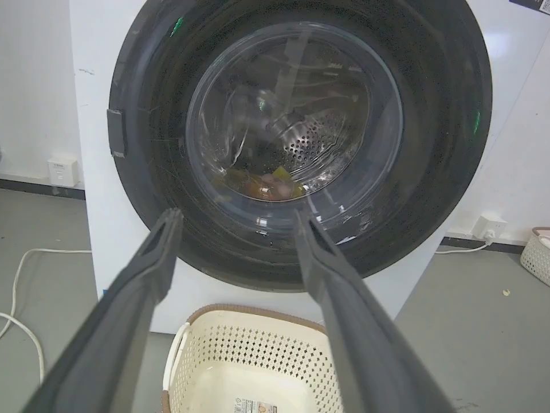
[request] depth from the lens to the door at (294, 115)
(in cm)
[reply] 43 cm
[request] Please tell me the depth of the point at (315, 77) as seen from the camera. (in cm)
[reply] 40 cm
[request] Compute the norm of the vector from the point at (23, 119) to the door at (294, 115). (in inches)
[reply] 39 in
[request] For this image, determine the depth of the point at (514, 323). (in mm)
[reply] 912 mm
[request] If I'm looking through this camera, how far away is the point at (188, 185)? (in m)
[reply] 0.42 m
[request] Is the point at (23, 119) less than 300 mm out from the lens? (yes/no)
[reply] no
